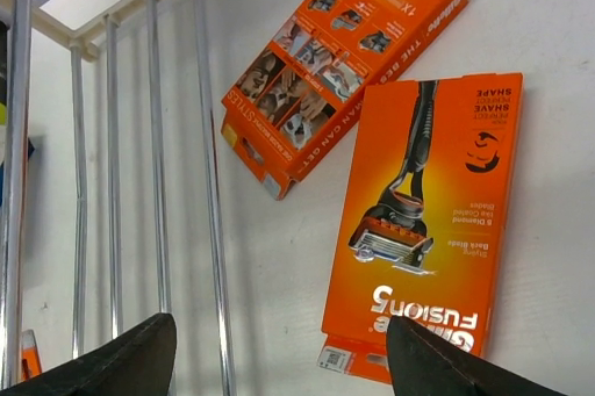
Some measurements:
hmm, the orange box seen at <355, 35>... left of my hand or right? Right, no doubt.
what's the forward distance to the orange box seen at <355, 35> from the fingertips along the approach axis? 0.248 m.
